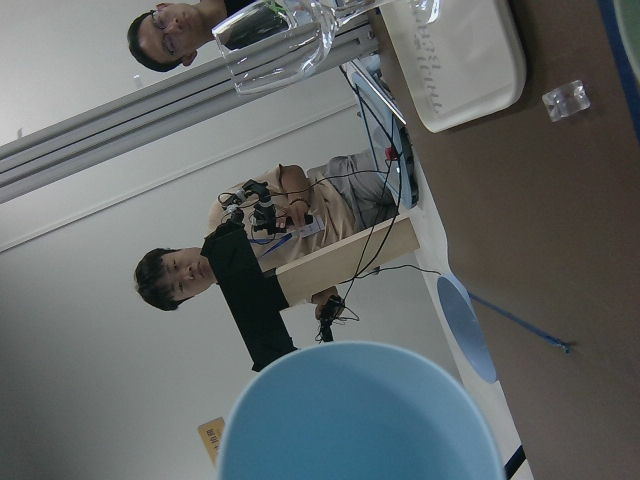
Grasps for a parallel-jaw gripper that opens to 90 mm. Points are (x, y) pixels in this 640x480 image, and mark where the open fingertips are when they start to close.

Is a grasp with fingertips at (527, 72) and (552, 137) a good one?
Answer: No

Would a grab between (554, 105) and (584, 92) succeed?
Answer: Yes

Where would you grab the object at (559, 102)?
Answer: [[555, 63], [579, 135]]

